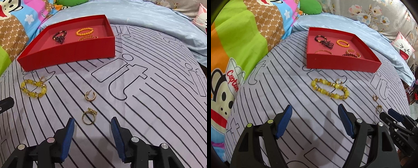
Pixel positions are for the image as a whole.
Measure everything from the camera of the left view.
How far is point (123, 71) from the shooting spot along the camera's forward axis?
0.195 metres

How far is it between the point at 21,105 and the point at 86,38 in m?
0.254

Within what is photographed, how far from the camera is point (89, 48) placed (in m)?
0.197

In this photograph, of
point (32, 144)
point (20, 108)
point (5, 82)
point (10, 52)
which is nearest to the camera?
point (32, 144)

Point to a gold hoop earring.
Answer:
[90,96]

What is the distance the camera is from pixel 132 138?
0.074 meters

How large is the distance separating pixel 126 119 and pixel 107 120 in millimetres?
27

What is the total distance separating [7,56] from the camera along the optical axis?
0.267m

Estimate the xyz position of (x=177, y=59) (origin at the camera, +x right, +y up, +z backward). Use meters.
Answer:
(0.200, 0.071, -0.220)

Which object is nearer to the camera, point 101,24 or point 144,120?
point 144,120

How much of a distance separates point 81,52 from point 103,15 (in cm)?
24.5

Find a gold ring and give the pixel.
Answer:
(89, 117)

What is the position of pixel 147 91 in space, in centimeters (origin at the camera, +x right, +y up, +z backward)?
(7.4, -1.0, -16.3)

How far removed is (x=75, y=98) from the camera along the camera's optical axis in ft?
0.536

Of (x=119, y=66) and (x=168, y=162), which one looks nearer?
(x=168, y=162)

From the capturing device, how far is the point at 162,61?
212 mm

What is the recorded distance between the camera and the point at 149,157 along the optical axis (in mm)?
60

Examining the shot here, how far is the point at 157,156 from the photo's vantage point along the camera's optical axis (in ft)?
0.190
